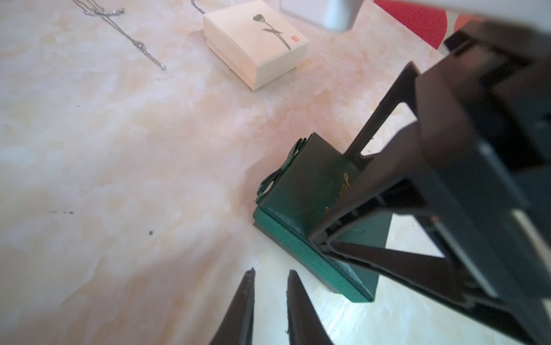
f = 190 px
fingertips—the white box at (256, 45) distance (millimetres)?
Something like 204 mm.
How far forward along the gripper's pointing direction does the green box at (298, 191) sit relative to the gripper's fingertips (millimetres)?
46 mm from the fingertips.
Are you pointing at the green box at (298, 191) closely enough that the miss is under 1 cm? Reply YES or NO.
NO
